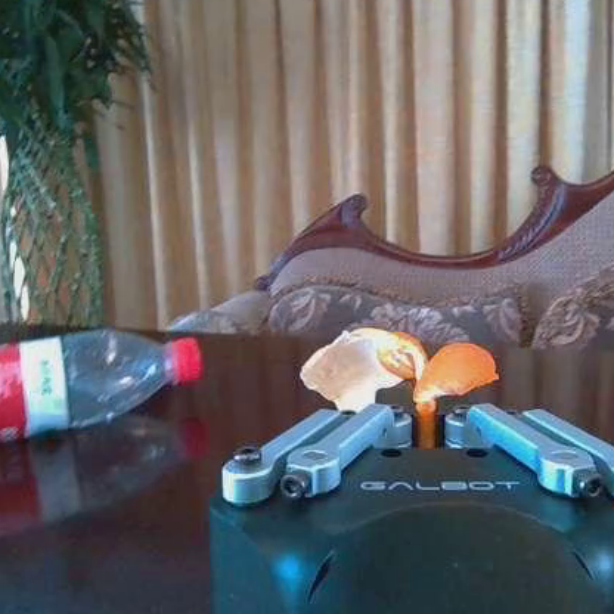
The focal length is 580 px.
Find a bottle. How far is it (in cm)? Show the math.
Position in the image: (6, 393)
Edges: (53, 338), (66, 427)
Span in pixels = sqrt((66 - 53)^2 + (427 - 338)^2) = 90 px
Actual span ≈ 6.0 cm
Distance from the camera = focal length * actual span / span in pixels = 580 * 6.0 / 90 = 38.7 cm
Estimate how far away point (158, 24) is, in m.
2.360
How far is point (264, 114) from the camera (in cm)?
235.0
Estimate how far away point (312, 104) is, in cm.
229.9
